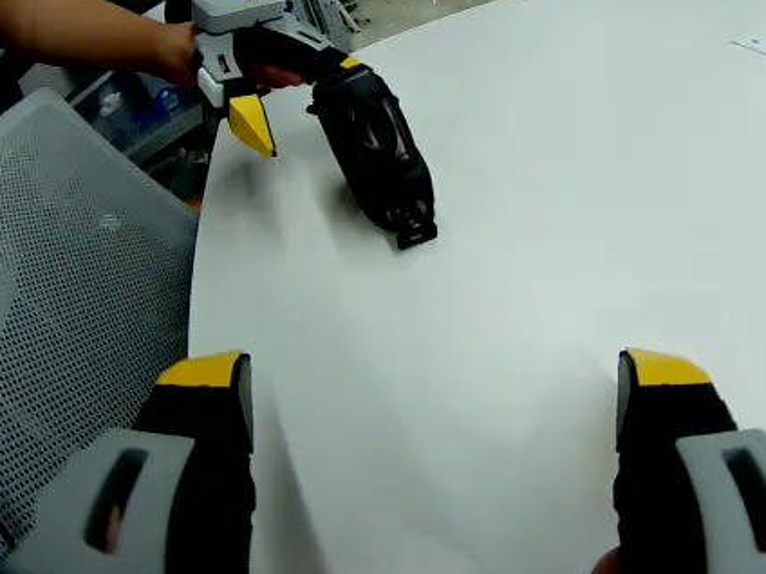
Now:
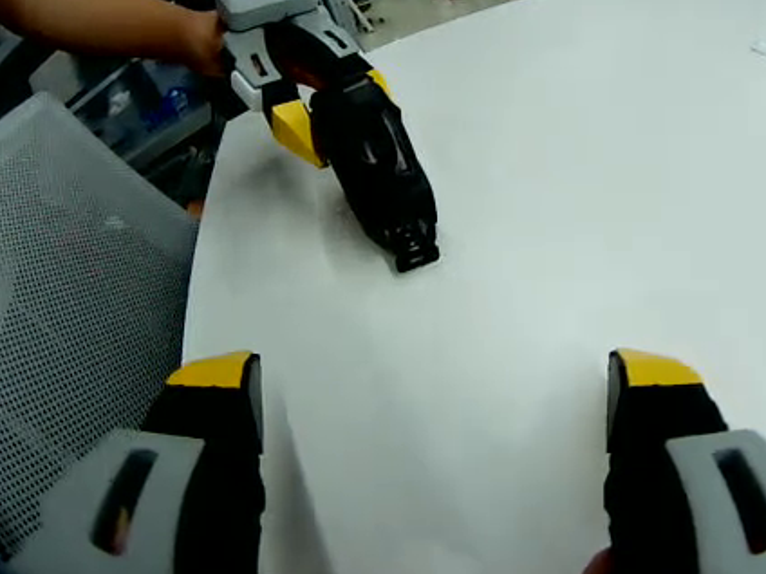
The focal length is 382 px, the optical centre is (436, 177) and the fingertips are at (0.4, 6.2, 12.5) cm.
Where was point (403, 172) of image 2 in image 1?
[402, 155]
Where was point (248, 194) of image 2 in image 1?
[247, 185]
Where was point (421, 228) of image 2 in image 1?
[420, 208]
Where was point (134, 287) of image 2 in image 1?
[136, 279]
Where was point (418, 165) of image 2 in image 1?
[415, 149]
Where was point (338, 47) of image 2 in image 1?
[317, 44]
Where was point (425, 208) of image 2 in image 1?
[423, 190]
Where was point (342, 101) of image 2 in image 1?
[344, 90]
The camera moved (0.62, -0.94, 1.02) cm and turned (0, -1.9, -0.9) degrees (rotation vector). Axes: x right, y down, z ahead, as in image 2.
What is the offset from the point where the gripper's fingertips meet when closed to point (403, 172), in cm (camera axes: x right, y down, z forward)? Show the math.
Same point in image 1: (402, 155)
Lens distortion: small
Corrected for the turn = (402, 155) rotated by (0, 1.9, 0.9) degrees = (415, 155)
Shift in y = 155 - 172 = -17 px
Pixels from centre = 155 - 177 = -22 px
Depth = (focal length * move down - pixels from centre * move ahead) / shift = (382 * (-0.94) - (-22) * 1.02) / (-17) = (-359.08 - (-22.44)) / (-17) = -336.64 / (-17) = 19.8 cm
Right of the camera = (x - centre x) * depth / focal length = (403 - 436) * 19.8 / 382 = -1.7 cm
Down from the camera = (y - centre y) * depth / focal length = (172 - 177) * 19.8 / 382 = -0.3 cm
Offset = (right, down, depth) - fingertips = (-1.7, -0.3, 19.8) - (0.4, 6.2, 12.5) = (-2.1, -6.5, 7.3) cm
If I closed now, would that point be between the fingertips? no
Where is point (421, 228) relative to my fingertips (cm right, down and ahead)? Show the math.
Same point in image 1: (420, 208)
Lens distortion: small
Corrected for the turn = (420, 208) rotated by (0, 1.9, 0.9) degrees = (432, 208)
Shift in y = 208 - 228 = -20 px
Pixels from centre = 208 - 177 = 31 px
Depth = (focal length * move down - pixels from centre * move ahead) / shift = (382 * (-0.94) - 31 * 1.02) / (-20) = (-359.08 - 31.62) / (-20) = -390.7 / (-20) = 19.5 cm
Right of the camera = (x - centre x) * depth / focal length = (421 - 436) * 19.5 / 382 = -0.8 cm
Down from the camera = (y - centre y) * depth / focal length = (228 - 177) * 19.5 / 382 = 2.6 cm
Offset = (right, down, depth) - fingertips = (-0.8, 2.6, 19.5) - (0.4, 6.2, 12.5) = (-1.2, -3.6, 7.0) cm
If I closed now, would that point be between the fingertips? no
